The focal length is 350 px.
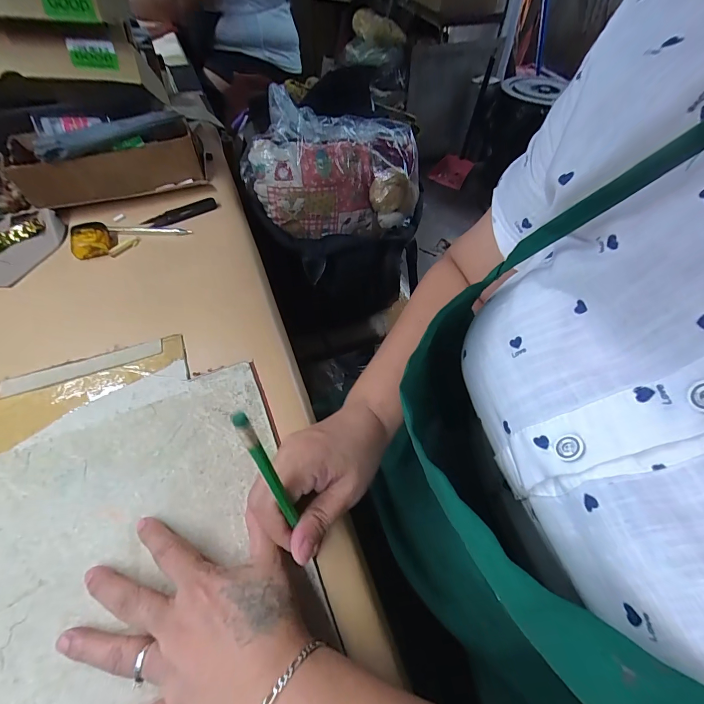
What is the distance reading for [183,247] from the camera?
0.442m

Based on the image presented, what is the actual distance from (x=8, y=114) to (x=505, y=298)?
0.653 meters

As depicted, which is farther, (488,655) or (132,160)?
(132,160)

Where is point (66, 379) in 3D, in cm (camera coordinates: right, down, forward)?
(-26.1, 2.5, 32.1)

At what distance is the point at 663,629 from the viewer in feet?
0.402

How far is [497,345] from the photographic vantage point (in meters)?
0.202

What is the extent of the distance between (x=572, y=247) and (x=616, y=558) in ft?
0.458

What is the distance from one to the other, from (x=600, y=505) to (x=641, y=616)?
0.123 feet

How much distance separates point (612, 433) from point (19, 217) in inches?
25.02

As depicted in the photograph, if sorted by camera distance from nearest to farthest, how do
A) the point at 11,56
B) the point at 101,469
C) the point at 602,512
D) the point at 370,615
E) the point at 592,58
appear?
the point at 602,512 < the point at 592,58 < the point at 370,615 < the point at 101,469 < the point at 11,56

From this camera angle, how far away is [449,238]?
178.7cm

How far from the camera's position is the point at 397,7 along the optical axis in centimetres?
183.6

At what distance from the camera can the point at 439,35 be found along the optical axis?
1978 millimetres

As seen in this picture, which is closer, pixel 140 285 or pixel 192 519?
pixel 192 519

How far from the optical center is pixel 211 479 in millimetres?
278

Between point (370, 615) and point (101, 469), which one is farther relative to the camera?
point (101, 469)

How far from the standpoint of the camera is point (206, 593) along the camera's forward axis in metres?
0.211

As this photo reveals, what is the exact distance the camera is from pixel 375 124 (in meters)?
0.594

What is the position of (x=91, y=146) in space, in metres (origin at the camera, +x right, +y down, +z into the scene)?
(-0.316, -0.250, 0.425)

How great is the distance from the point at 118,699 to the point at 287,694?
0.118 metres

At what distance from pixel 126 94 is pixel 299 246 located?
289 millimetres

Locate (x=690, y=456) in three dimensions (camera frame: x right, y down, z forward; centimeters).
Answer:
(12.7, 3.9, 13.2)

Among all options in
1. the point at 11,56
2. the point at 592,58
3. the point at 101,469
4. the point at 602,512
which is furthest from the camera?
the point at 11,56
